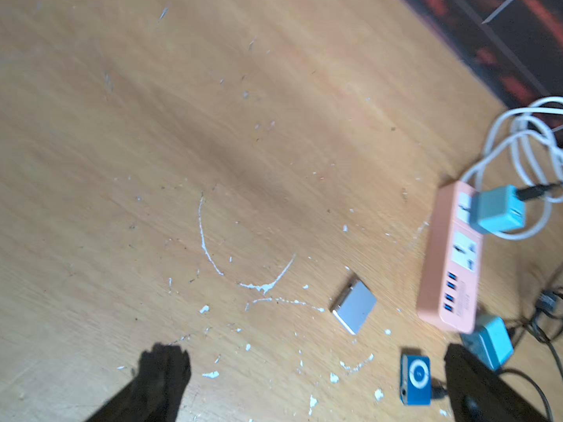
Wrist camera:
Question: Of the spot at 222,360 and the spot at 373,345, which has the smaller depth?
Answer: the spot at 222,360

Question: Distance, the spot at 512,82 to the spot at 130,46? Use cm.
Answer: 52.4 centimetres

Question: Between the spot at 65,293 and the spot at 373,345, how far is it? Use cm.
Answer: 25.5 centimetres

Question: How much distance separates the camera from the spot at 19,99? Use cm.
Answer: 22.3 centimetres

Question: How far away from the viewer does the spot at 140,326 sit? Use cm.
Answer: 20.9 centimetres

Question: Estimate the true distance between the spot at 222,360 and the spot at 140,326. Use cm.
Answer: 6.6 centimetres

